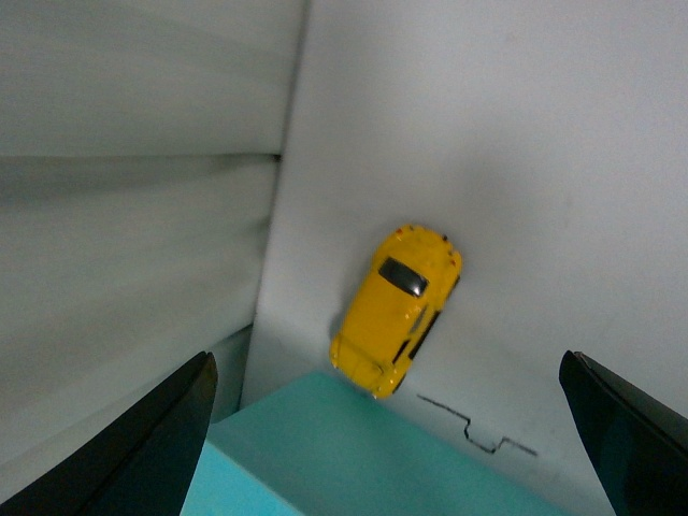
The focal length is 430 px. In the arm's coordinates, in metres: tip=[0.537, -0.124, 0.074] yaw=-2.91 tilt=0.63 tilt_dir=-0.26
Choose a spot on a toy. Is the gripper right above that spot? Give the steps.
Toy: at (398, 310)
Spot straight below the gripper: (508, 254)
Error right in the picture ~ -0.042 m
Error up in the picture ~ -0.028 m
Picture right, in the arm's axes = (cos(yaw), sin(yaw)) = (cos(-2.91), sin(-2.91)) = (-0.973, -0.230)
Picture up, in the arm's axes = (-sin(yaw), cos(yaw)) = (0.230, -0.973)
Move = error right * picture right + error up * picture up = -0.042 * (-0.973, -0.230) + (-0.028) * (0.230, -0.973) = (0.034, 0.037) m
Target = tip + move = (0.537, -0.124) + (0.034, 0.037) = (0.571, -0.087) m
Distance to move = sqrt(0.034**2 + 0.037**2) = 0.050 m
Lined up (within 0.02 m)? 0.050 >= 0.02, so no
